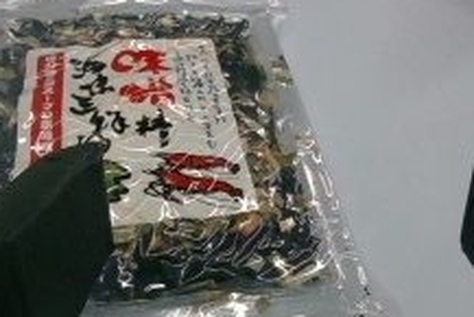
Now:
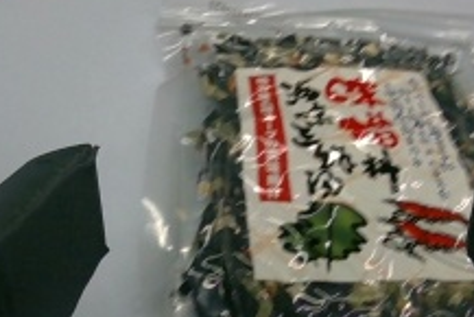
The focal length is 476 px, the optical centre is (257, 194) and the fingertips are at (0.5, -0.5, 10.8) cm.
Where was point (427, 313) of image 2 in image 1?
[174, 247]
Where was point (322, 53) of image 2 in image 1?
[116, 29]
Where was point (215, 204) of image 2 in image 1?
out of view
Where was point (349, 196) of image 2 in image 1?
[117, 153]
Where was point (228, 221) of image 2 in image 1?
out of view
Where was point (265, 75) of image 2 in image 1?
[55, 53]
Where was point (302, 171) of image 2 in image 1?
[74, 136]
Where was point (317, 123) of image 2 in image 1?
[99, 92]
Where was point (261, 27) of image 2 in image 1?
[60, 9]
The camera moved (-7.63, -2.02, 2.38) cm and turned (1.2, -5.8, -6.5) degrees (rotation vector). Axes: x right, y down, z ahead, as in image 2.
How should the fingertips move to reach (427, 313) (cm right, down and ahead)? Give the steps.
Match in image 1: (174, 247)
Lens distortion: small
With the camera's turn undone = (174, 247) rotated by (-1.2, 5.8, 6.5) degrees = (217, 249)
Shift in x = 217 − 427 = -210 px
Pixels from centre = 217 − 257 = -40 px
Depth = (focal length × move right − pixels from centre × move ahead) ÷ shift = (476 × (-7.63) − (-40) × 2.38) ÷ (-210) = (-3631.88 − (-95.2)) ÷ (-210) = -3536.68 ÷ (-210) = 16.8 cm
Right of the camera = (x − centre x) × depth ÷ focal length = (427 − 257) × 16.8 ÷ 476 = 6.0 cm
Down from the camera = (y − centre y) × depth ÷ focal length = (313 − 194) × 16.8 ÷ 476 = 4.2 cm
From the fingertips = (right, down, depth) − fingertips = (6.0, 4.2, 16.8) − (0.5, -0.5, 10.8) = (5.5, 4.7, 6.0) cm
Between the fingers? no
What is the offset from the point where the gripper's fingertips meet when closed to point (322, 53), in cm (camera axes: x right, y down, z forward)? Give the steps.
Match in image 1: (116, 29)
Lens distortion: small
With the camera's turn undone = (116, 29) rotated by (-1.2, 5.8, 6.5) degrees = (186, 32)
Shift in x = 186 − 322 = -136 px
Pixels from centre = 186 − 257 = -71 px
Depth = (focal length × move right − pixels from centre × move ahead) ÷ shift = (476 × (-7.63) − (-71) × 2.38) ÷ (-136) = (-3631.88 − (-168.98)) ÷ (-136) = -3462.9 ÷ (-136) = 25.5 cm
Right of the camera = (x − centre x) × depth ÷ focal length = (322 − 257) × 25.5 ÷ 476 = 3.5 cm
Down from the camera = (y − centre y) × depth ÷ focal length = (53 − 194) × 25.5 ÷ 476 = -7.6 cm
From the fingertips = (right, down, depth) − fingertips = (3.5, -7.6, 25.5) − (0.5, -0.5, 10.8) = (3.0, -7.1, 14.7) cm
Between the fingers? no
